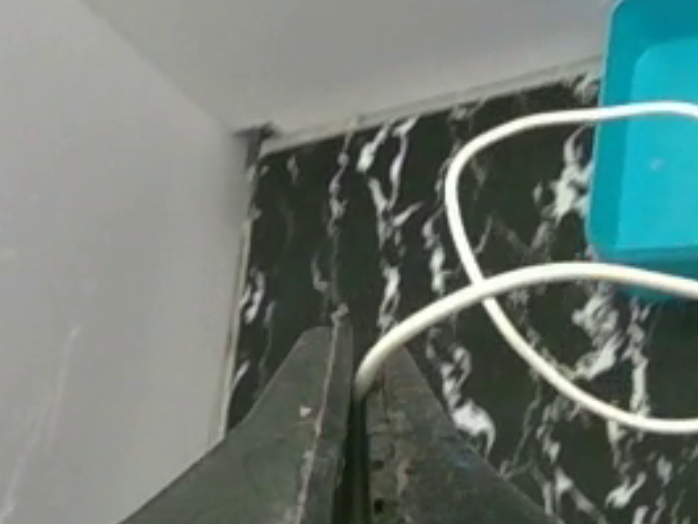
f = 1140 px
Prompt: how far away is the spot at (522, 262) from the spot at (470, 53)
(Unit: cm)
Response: 16.4

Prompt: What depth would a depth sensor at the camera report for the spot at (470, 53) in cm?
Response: 78.4

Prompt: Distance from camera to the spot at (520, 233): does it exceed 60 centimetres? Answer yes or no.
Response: yes

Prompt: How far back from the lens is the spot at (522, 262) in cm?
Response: 70.9

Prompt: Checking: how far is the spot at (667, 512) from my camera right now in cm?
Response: 59.6

